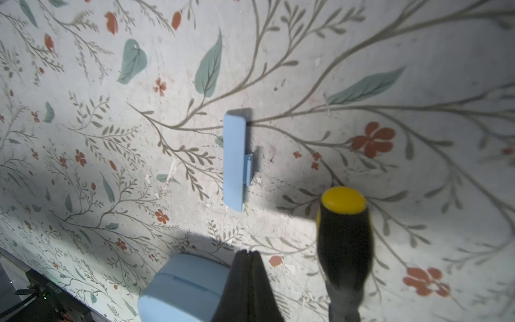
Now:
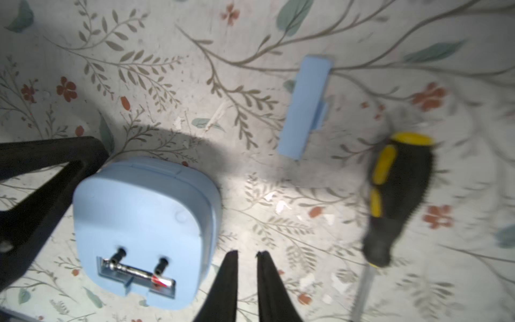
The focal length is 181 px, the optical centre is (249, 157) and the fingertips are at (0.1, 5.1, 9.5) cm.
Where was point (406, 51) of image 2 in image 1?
[329, 92]
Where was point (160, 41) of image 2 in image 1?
[121, 116]
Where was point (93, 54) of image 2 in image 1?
[87, 131]
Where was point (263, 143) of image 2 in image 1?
[212, 194]
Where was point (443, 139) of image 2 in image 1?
[406, 189]
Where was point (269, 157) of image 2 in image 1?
[220, 207]
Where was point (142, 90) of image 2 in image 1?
[119, 154]
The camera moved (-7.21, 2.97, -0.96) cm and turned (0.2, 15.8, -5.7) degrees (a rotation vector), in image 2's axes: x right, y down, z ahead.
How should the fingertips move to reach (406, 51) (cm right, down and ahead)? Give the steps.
Same point in image 1: (329, 92)
Lens distortion: small
Without the rotation = (329, 92) rotated by (-0.2, -15.8, 5.7) degrees = (280, 103)
Shift in x = 280 - 406 = -126 px
Pixels from centre = 280 - 249 = 31 px
Depth = (focal length × move right - pixels from centre × move ahead) / shift = (181 × (-7.21) - 31 × (-0.96)) / (-126) = (-1305.01 - (-29.76)) / (-126) = -1275.25 / (-126) = 10.1 cm
Right of the camera ≈ 8.8 cm
Down from the camera ≈ -5.5 cm
Offset = (right, down, depth) - fingertips = (8.8, -5.5, 10.1) - (0.1, 5.1, 9.5) = (8.7, -10.6, 0.6) cm
Between the fingers? no
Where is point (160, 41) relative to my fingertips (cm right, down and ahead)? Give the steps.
Same point in image 1: (121, 116)
Lens distortion: small
Without the rotation = (121, 116) rotated by (-0.2, -15.8, 5.7) degrees = (32, 86)
Shift in x = 32 - 160 = -128 px
Pixels from centre = 32 - 249 = -217 px
Depth = (focal length × move right - pixels from centre × move ahead) / shift = (181 × (-7.21) - (-217) × (-0.96)) / (-128) = (-1305.01 - 208.32) / (-128) = -1513.33 / (-128) = 11.8 cm
Right of the camera ≈ -5.9 cm
Down from the camera ≈ -7.1 cm
Offset = (right, down, depth) - fingertips = (-5.9, -7.1, 11.8) - (0.1, 5.1, 9.5) = (-6.0, -12.2, 2.3) cm
Between the fingers? no
